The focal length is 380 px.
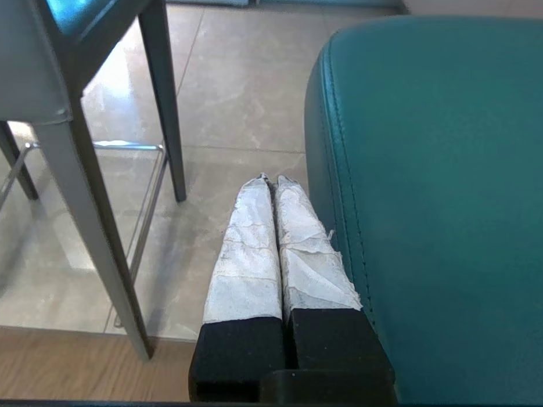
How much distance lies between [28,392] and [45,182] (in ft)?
1.890

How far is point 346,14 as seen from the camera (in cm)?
190.8

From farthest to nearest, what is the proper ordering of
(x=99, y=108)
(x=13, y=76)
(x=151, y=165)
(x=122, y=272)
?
(x=99, y=108), (x=151, y=165), (x=122, y=272), (x=13, y=76)

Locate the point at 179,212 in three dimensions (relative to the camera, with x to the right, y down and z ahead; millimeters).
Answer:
(-248, 24, 984)

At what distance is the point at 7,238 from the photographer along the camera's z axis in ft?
2.872

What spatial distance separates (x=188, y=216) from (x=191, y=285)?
20.7 centimetres

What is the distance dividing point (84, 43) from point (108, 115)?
0.969 metres

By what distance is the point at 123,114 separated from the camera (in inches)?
50.17

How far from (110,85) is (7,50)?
1.220 meters

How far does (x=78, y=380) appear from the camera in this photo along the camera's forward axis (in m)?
0.678

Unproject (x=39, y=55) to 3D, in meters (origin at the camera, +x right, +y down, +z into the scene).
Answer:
(-0.199, -0.127, 0.305)

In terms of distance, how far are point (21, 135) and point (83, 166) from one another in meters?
0.989

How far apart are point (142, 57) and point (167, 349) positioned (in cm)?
124.9

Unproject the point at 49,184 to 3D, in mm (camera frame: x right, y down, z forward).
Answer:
(-629, -55, 1006)

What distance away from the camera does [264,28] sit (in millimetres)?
1764

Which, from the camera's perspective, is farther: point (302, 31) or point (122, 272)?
point (302, 31)

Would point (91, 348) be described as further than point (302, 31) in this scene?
No

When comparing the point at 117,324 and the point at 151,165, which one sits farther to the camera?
the point at 151,165

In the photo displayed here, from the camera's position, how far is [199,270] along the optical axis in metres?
0.869

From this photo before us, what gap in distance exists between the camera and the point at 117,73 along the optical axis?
1.447m

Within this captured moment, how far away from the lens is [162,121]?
2.644 feet

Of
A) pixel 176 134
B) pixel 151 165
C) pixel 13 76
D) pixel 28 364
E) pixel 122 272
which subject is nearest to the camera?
pixel 13 76

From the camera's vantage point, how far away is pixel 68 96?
0.342 m
